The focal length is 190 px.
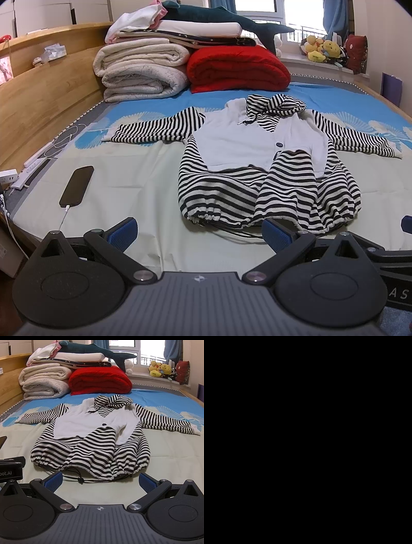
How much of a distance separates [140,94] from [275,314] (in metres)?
1.220

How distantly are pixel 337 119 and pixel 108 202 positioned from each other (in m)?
0.909

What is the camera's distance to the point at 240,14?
169.3 centimetres

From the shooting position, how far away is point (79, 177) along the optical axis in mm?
518

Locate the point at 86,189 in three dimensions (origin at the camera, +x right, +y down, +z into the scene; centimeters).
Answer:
(-33.0, 4.3, 48.0)

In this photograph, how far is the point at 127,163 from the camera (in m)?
0.556

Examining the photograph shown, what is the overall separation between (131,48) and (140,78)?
0.222 metres

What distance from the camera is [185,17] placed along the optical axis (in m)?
0.938

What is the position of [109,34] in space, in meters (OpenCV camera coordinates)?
(-0.631, -0.959, 0.946)

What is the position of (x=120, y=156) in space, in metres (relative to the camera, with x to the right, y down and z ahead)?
(-0.269, -0.059, 0.593)

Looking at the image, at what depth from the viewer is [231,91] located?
100.3cm

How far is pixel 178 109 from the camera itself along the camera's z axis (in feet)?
2.802

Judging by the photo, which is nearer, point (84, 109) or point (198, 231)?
point (198, 231)

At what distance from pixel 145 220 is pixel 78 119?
953 mm

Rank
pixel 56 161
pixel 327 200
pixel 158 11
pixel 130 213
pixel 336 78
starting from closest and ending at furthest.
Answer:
1. pixel 327 200
2. pixel 130 213
3. pixel 56 161
4. pixel 158 11
5. pixel 336 78

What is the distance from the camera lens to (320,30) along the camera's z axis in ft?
4.912

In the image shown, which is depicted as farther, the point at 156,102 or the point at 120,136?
the point at 156,102

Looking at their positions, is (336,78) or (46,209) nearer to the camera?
(46,209)

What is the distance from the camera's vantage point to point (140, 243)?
1.099 ft

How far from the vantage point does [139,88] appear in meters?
1.045

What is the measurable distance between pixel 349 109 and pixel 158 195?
1031 millimetres

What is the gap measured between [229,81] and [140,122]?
0.554 meters

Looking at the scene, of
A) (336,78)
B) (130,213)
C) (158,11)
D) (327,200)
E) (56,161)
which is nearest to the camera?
(327,200)
